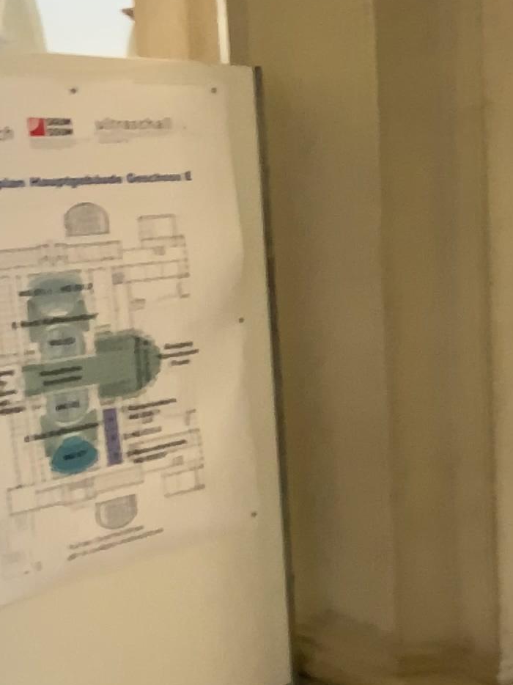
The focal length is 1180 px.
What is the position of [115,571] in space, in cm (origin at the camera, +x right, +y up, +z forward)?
(-37, -60, 308)

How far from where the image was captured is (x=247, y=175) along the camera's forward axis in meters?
3.36

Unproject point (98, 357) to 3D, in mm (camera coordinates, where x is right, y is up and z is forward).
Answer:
(-396, -39, 3023)

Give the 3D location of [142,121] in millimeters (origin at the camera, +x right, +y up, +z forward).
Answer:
(-287, 562, 3069)

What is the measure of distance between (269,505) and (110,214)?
102 centimetres

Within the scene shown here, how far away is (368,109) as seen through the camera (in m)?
3.16

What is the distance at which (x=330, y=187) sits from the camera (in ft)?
11.0

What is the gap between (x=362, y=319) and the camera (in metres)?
3.27

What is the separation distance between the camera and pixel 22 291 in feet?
9.44

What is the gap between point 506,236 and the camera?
3122mm

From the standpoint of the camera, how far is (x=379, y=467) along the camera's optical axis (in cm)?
332

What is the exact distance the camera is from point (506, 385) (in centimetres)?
315

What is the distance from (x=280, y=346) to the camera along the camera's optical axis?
3.59 m
